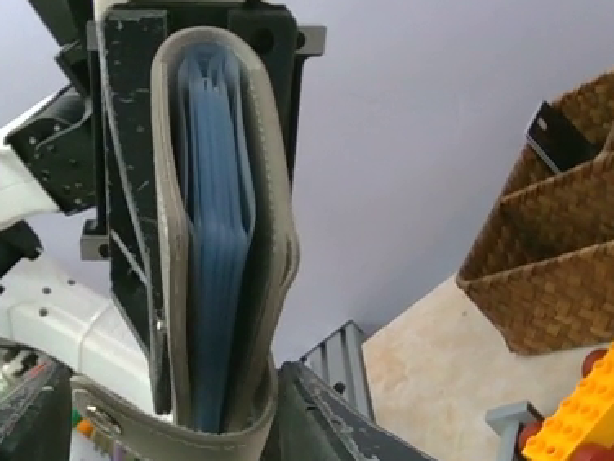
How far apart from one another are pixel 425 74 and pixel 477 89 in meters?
0.06

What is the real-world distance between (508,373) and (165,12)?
0.44m

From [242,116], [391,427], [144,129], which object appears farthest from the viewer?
[391,427]

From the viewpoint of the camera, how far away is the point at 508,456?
46.5cm

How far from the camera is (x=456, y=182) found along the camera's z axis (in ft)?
2.61

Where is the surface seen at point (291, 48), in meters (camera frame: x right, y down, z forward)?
(-0.006, -0.056, 0.224)

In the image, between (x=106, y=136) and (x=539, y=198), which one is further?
(x=539, y=198)

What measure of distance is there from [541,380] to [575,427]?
4.27 inches

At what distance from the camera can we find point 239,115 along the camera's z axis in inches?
5.91

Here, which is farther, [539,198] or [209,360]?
[539,198]

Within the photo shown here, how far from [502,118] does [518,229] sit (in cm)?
19.2

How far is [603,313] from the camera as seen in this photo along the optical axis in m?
0.50

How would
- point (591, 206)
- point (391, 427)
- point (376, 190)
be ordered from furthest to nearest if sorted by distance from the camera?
point (376, 190)
point (391, 427)
point (591, 206)

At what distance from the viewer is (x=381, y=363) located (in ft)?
2.38

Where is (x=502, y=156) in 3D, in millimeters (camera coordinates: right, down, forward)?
(199, -76, 787)

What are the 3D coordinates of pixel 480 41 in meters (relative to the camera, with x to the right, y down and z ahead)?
(0.168, -0.186, 0.750)

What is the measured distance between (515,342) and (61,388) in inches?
19.37

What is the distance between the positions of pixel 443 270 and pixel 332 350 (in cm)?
15.5

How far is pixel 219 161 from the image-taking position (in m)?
0.14

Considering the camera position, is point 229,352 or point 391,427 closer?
point 229,352

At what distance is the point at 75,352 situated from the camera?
504 millimetres

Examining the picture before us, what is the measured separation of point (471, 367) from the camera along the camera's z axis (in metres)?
0.61

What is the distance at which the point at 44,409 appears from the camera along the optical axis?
10.6 cm
